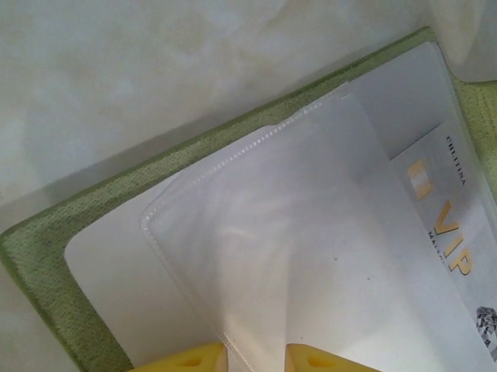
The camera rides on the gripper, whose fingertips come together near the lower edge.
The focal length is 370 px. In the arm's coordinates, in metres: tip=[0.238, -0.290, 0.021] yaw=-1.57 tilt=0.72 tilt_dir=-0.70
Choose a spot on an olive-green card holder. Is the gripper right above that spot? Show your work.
Olive-green card holder: pixel (33, 262)
Spot straight below the gripper: (247, 357)
Offset right in the image ≈ -0.050 m
Offset up in the image ≈ 0.025 m
Image right, in the arm's axes = (cos(yaw), sin(yaw)) = (cos(-1.57), sin(-1.57)) = (0.001, -1.000)
Image up, in the arm's axes = (-sin(yaw), cos(yaw)) = (1.000, 0.001)
Move = offset right · image right + offset up · image up = -0.050 · (0.001, -1.000) + 0.025 · (1.000, 0.001) = (0.025, 0.050) m
Goal = tip + move = (0.238, -0.290) + (0.025, 0.050) = (0.263, -0.240) m
Distance to move = √(0.025² + 0.050²) = 0.056 m
Lined up (within 0.02 m)? 0.056 ≥ 0.02, so no
